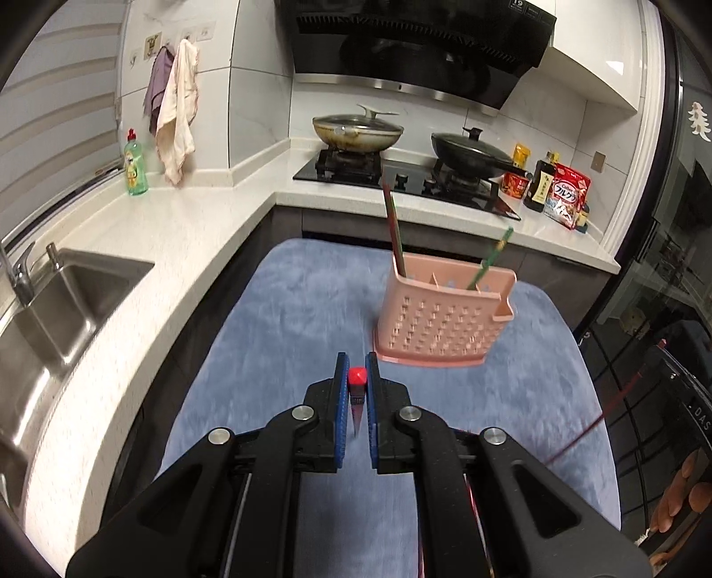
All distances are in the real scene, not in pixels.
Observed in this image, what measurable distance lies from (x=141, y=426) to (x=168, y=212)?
524 mm

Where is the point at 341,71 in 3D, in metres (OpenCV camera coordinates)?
(-0.060, -0.878, 0.852)

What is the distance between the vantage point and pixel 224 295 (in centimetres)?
50.9

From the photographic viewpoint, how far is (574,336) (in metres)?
1.016

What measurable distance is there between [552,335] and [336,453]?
1.944 feet

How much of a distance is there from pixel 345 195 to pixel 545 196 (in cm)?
85.3

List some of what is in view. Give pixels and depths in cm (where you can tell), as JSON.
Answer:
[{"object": "sink", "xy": [67, 294]}, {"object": "white counter", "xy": [187, 231], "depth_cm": 48.9}, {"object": "pink basket", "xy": [441, 329], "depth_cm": 34.8}, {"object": "stove", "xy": [401, 171]}, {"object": "blue mat", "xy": [285, 320], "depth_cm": 42.1}, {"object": "bright red chopstick", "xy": [357, 377]}]

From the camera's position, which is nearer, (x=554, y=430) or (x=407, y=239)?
(x=554, y=430)

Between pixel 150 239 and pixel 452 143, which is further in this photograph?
pixel 452 143

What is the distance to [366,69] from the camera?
0.835 meters

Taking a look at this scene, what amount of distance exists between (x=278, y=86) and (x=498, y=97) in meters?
0.893

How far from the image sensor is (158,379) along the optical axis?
299 mm

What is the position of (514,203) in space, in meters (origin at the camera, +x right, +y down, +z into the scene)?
(0.656, -0.355, 0.965)

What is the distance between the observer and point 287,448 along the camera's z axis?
59 millimetres

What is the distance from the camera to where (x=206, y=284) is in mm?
415

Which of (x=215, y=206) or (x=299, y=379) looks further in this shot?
(x=215, y=206)

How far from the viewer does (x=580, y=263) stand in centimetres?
76.2

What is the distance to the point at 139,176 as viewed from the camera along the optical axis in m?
0.613
